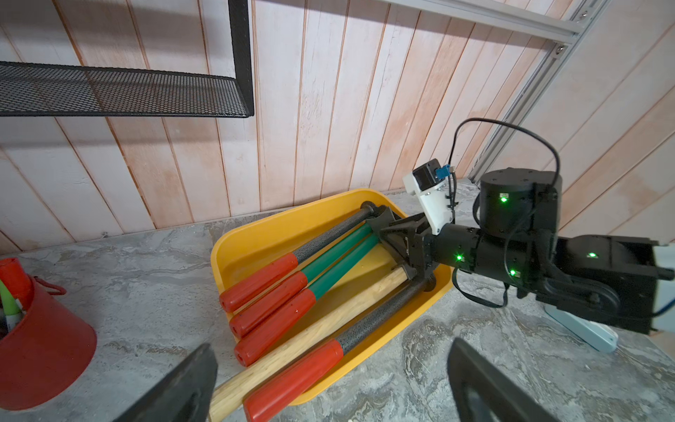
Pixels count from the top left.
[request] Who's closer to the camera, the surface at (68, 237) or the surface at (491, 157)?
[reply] the surface at (68, 237)
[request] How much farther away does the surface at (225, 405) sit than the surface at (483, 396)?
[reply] approx. 13.3 cm
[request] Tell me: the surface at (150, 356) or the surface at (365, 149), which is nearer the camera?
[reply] the surface at (150, 356)
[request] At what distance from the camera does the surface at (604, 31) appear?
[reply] approx. 50.0 cm
